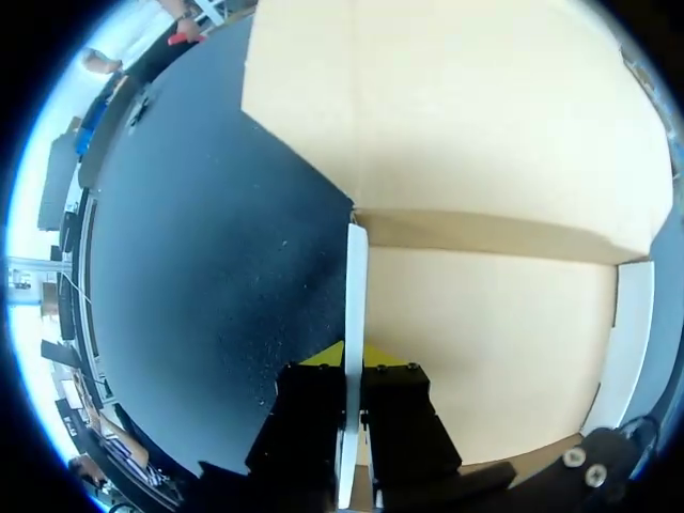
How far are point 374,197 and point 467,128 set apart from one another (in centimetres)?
7.0

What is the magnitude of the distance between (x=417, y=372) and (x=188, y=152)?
23.5cm

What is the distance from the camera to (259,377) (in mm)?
118

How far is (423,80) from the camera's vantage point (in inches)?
4.02

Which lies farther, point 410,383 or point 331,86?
point 331,86

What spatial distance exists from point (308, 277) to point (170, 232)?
136mm

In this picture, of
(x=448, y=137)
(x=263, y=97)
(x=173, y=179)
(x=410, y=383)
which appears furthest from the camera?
(x=173, y=179)

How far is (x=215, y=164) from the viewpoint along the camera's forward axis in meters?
0.135

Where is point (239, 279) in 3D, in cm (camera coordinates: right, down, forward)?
(-6.7, 0.9, 12.3)

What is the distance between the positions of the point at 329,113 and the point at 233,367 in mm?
171

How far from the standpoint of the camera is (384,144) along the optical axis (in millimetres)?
109

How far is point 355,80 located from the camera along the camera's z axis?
11.1 cm

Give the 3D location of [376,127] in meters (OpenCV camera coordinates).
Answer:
(0.014, -0.076, 0.109)

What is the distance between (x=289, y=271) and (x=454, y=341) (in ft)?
0.318

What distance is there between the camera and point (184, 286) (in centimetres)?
13.4

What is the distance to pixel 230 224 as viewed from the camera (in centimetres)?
12.7

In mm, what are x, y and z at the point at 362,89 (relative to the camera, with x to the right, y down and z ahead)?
(7, -110, 110)

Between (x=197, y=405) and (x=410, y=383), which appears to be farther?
(x=197, y=405)

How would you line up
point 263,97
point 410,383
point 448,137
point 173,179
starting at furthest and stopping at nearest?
point 173,179, point 263,97, point 448,137, point 410,383

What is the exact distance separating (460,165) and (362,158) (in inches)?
2.08

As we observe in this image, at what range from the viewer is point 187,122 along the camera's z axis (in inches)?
6.01

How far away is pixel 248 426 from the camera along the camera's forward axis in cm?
11.9

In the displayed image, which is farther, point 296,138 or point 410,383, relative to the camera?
point 296,138
